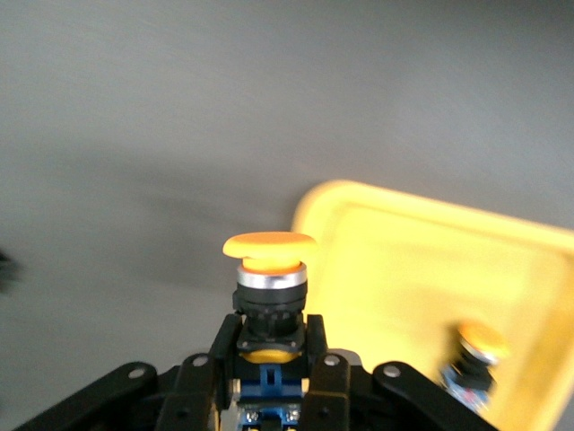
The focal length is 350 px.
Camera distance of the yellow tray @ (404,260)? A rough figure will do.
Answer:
Somewhere near 0.31 metres.
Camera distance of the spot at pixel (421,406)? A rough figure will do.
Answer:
Somewhere near 0.09 metres.
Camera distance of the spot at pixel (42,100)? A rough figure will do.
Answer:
Somewhere near 0.30 metres.
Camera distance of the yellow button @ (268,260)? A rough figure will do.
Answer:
Somewhere near 0.13 metres.
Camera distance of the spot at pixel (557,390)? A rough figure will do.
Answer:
Somewhere near 0.31 metres.
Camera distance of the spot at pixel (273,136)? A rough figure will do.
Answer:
Somewhere near 0.29 metres.
